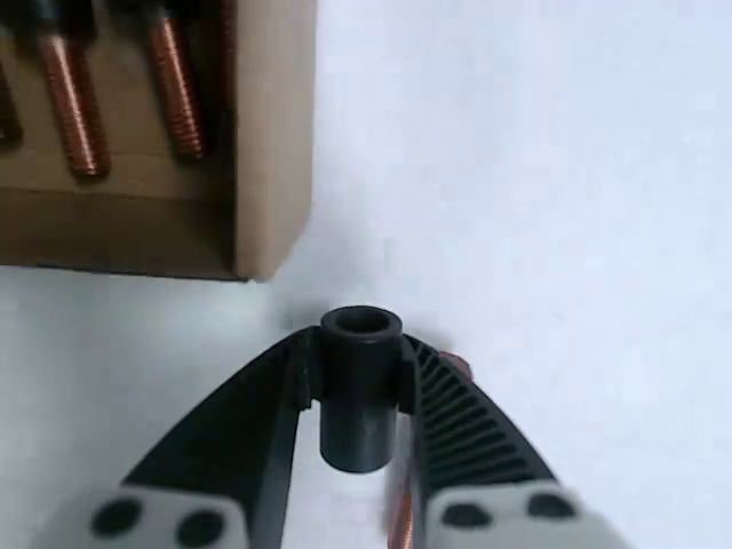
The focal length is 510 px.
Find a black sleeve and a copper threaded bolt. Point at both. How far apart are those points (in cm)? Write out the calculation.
Black sleeve: at (360, 388), depth ≈ 12.1 cm
Copper threaded bolt: at (397, 522), depth ≈ 16.7 cm
Difference in the image plane ≈ 5.4 cm
Depth difference = 16.7 - 12.1 = 4.6 cm
Total distance = √(difference in the image plane² + depth difference²) = √(5.4² + 4.6²) = 7.1 cm
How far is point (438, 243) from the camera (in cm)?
13.6
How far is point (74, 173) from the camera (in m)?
0.124
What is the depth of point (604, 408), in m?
0.155
